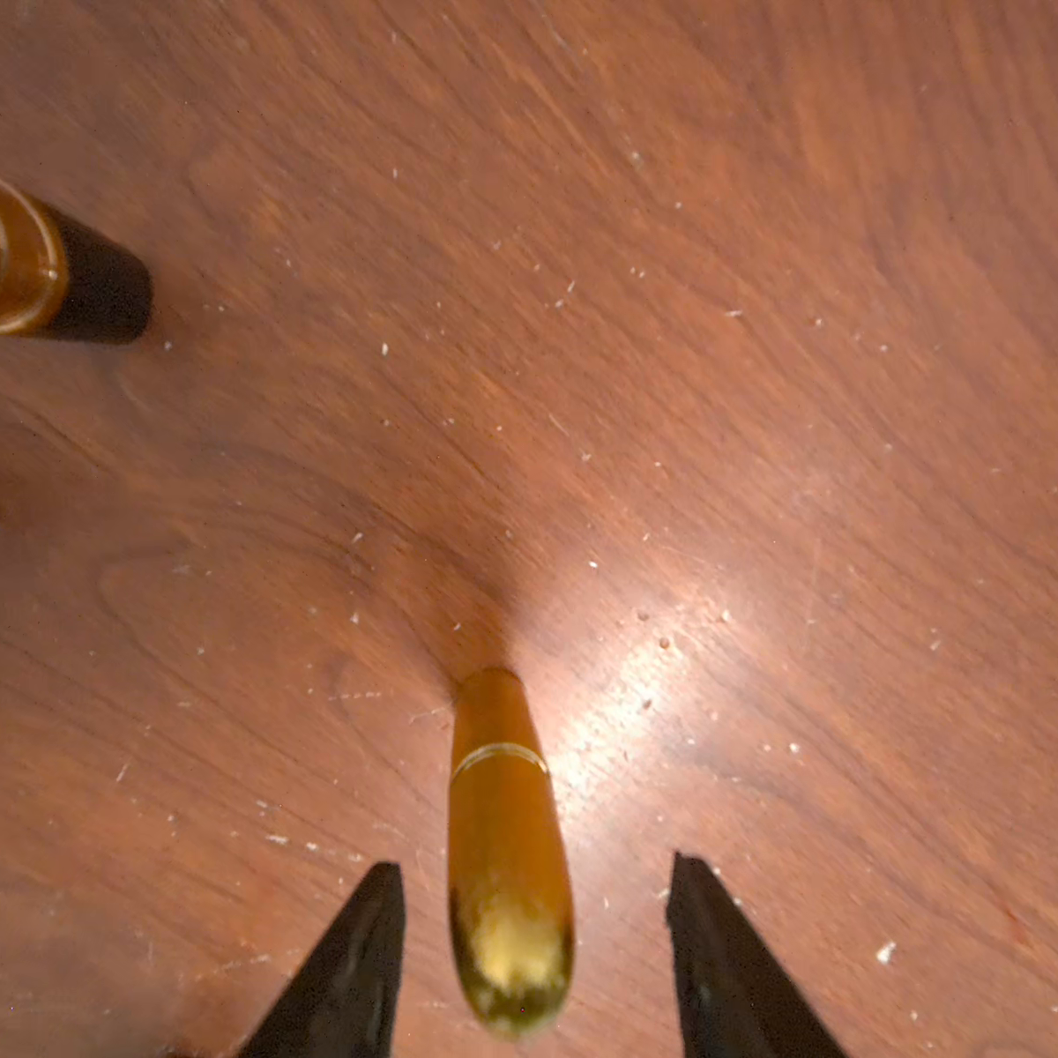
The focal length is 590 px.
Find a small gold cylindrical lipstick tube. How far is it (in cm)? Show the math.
Position in the image: (512, 897)
Edges: (448, 855), (564, 850)
Span in the image = sqrt((564 - 448)**2 + (855 - 850)**2) = 116 px
Actual span ~ 1.7 cm
Distance from the camera = focal length * actual span / span in the image = 590 * 1.7 / 116 = 8.6 cm
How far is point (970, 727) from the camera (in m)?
0.171
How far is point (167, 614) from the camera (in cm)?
13.1
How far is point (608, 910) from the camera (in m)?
0.165
